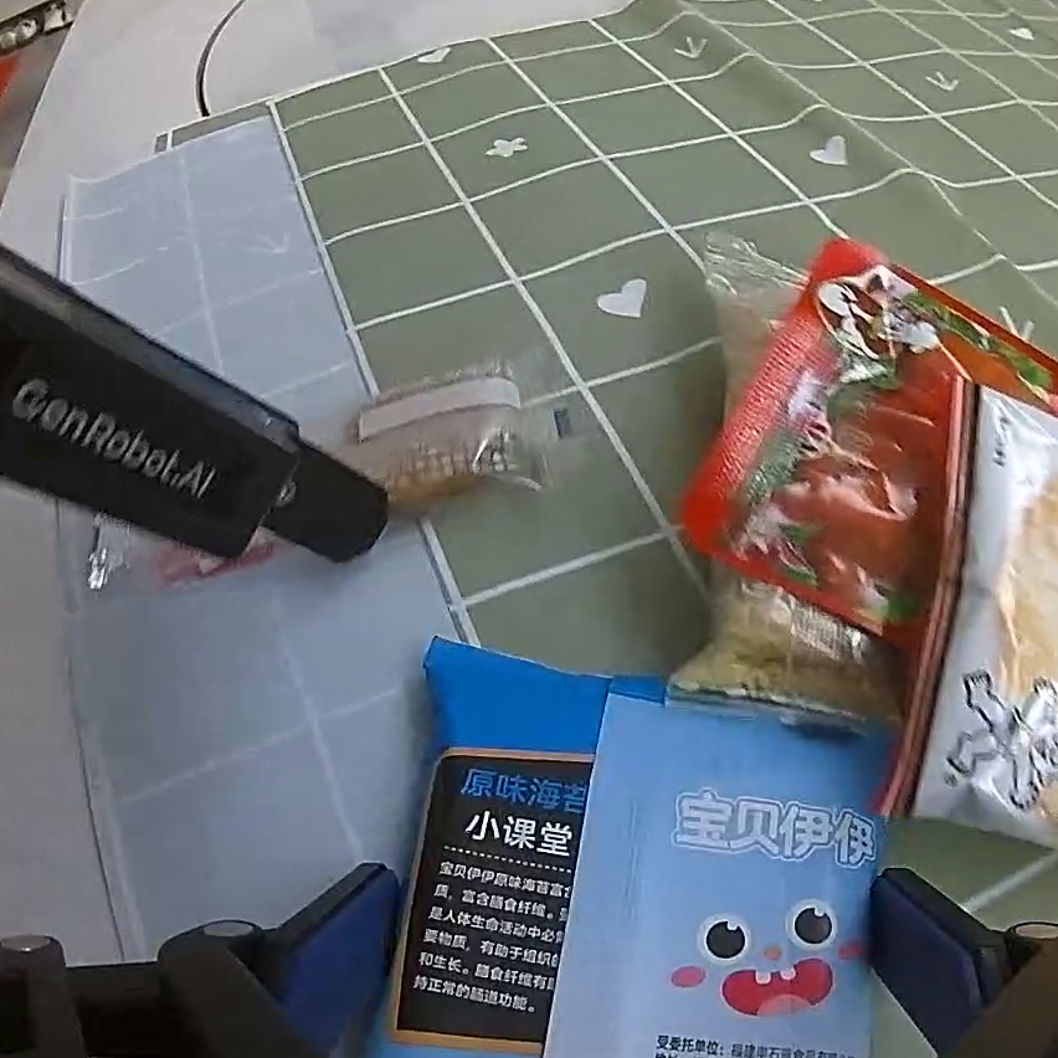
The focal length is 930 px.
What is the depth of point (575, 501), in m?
0.205
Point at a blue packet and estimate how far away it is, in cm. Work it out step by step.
Location: (713, 1003)
Opposite edges: (573, 915), (867, 957)
Span in the image = sqrt((867 - 573)^2 + (957 - 915)^2) = 297 px
Physical span ≈ 4.3 cm
Depth = focal length * physical span / span in the image = 930 * 4.3 / 297 = 13.5 cm
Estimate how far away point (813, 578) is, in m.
0.168
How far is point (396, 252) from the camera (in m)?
0.256
